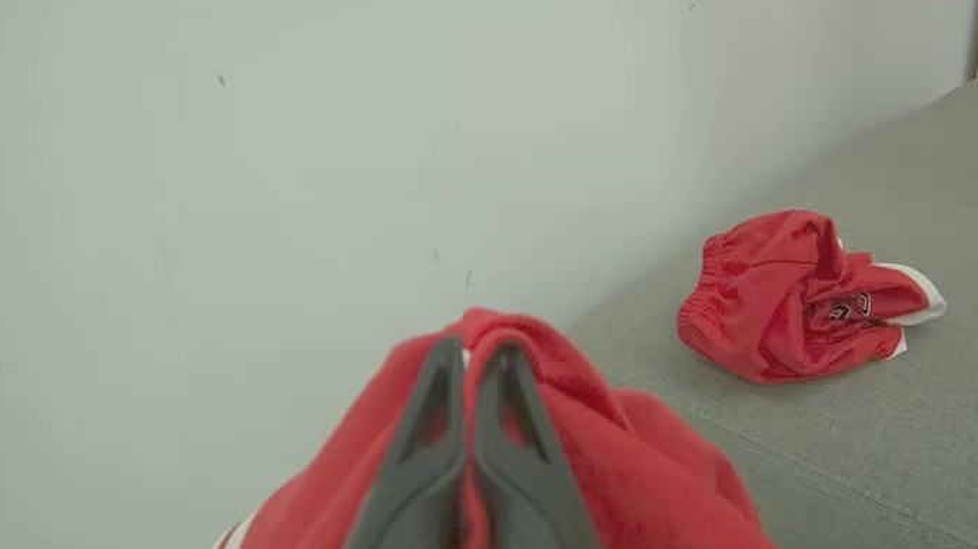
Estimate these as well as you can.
The estimated width of the red garment seen at 797,313 is 15.1 cm.
Measured from the camera, the red garment seen at 797,313 is 48.2 cm away.
